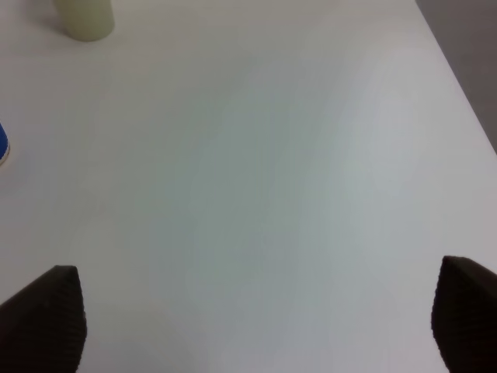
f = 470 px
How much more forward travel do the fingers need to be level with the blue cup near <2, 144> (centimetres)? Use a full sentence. Measured along the approach axis, the fingertips are short of the blue cup near <2, 144> by 28 cm.
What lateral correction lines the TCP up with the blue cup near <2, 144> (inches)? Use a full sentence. Centering the tool tip on the blue cup near <2, 144> calls for a sideways translation of 8 in to the left.
